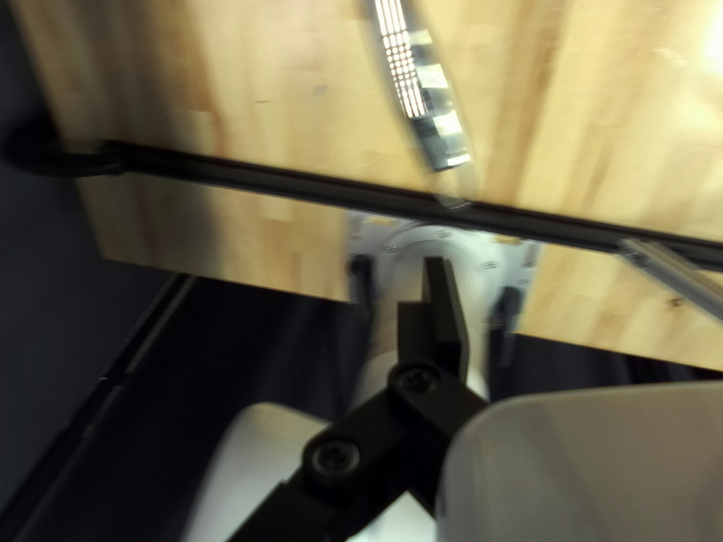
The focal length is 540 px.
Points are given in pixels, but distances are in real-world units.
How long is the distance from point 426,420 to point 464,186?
400 millimetres

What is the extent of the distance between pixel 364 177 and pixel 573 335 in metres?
0.276

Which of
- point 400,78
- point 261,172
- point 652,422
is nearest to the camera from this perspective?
point 652,422

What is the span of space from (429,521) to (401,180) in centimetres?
29.2

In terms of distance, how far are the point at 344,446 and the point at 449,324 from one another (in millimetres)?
35

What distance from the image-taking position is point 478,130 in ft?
1.439

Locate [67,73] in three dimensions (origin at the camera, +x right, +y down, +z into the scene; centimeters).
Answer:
(-26.0, -17.5, 48.6)

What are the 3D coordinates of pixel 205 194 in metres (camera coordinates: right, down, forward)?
(-0.154, -0.076, 0.538)

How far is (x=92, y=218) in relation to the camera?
59.1cm

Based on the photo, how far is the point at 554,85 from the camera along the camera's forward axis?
1.323 feet

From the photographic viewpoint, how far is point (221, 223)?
1.831 ft

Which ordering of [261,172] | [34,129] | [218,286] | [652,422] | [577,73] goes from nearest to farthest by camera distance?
[652,422], [577,73], [261,172], [34,129], [218,286]

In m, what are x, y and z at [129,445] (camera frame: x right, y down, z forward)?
(-0.329, 0.250, 0.772)

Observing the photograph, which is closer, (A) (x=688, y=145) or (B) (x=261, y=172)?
(A) (x=688, y=145)

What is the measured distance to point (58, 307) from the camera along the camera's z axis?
68.5cm

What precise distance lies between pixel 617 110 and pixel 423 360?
0.377 metres

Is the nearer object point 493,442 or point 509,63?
point 493,442

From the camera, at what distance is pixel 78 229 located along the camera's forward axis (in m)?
0.692

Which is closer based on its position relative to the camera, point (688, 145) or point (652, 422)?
point (652, 422)

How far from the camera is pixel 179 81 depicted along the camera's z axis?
0.468 m

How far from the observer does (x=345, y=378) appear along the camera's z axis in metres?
0.856

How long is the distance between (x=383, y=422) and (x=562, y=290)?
18.19 inches

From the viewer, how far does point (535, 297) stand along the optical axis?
0.531 m
